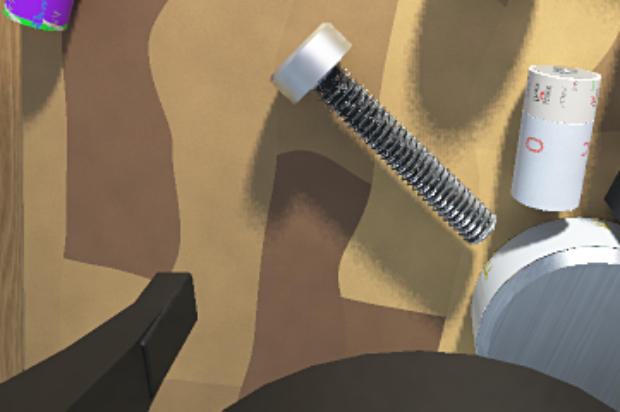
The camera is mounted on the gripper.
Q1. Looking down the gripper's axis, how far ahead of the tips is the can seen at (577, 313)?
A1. 2.8 inches

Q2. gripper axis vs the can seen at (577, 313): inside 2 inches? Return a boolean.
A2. false

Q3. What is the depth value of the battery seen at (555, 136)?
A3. 8.9 inches

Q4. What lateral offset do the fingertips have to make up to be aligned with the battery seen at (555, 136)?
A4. 1.9 inches to the right

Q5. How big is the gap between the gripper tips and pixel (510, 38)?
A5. 4.8 inches

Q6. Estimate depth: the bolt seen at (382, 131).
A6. 9.2 inches

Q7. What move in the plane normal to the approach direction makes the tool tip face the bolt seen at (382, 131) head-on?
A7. 0.5 inches to the left, 0.5 inches up

